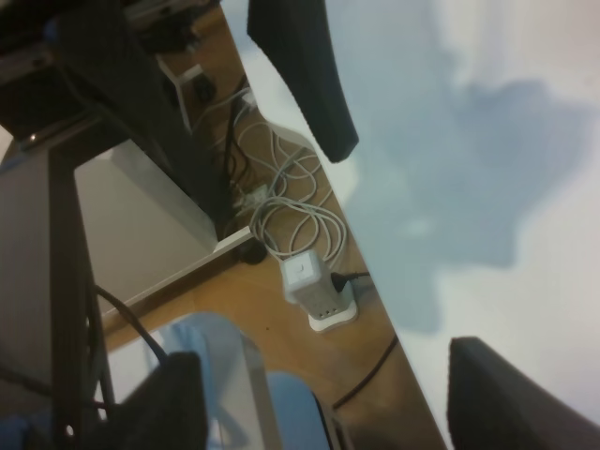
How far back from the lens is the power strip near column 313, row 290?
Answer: 134 cm
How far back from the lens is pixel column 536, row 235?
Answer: 29 cm
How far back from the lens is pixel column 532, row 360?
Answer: 26 cm
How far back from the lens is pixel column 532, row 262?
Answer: 28 cm
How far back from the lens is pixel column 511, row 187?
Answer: 31 cm
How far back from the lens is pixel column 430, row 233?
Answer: 31 cm
